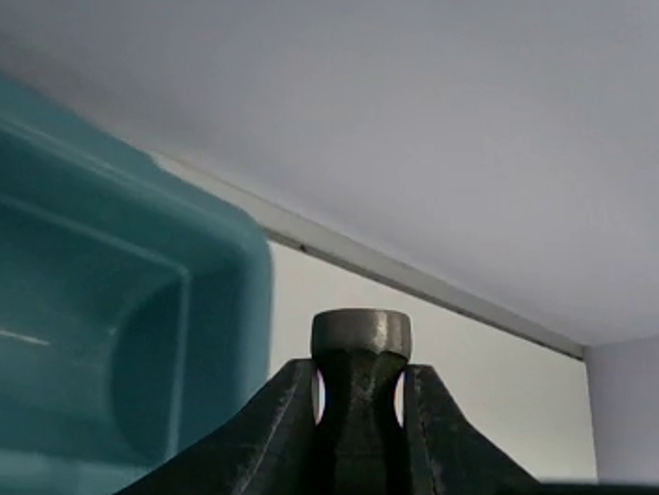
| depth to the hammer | 13.4 centimeters. |
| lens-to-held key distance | Not in this picture. |
